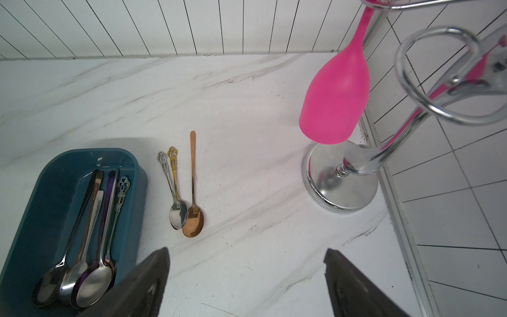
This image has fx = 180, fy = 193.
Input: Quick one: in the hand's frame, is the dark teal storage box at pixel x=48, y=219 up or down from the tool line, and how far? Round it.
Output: 13 cm down
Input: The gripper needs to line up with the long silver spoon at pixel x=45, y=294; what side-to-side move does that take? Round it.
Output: 31 cm left
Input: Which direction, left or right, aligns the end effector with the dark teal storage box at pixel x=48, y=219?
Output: Left
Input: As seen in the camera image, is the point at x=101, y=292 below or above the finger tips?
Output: Below
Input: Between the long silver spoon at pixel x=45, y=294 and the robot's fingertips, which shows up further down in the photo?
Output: The long silver spoon at pixel x=45, y=294
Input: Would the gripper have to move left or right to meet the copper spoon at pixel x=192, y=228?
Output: Left
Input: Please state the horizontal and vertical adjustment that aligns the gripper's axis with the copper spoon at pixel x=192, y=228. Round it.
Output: 10 cm left and 15 cm down
